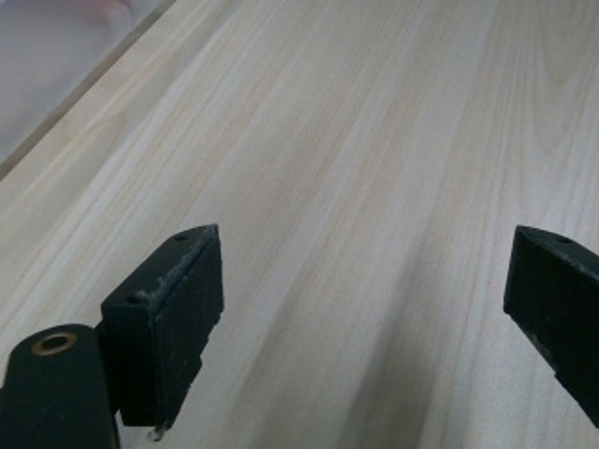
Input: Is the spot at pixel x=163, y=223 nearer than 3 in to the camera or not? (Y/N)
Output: N
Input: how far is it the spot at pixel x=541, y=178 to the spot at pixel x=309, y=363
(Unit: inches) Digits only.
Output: 4.6
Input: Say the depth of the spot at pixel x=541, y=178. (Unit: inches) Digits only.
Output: 6.1
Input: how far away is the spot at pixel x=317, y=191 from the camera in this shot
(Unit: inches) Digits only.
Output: 6.0
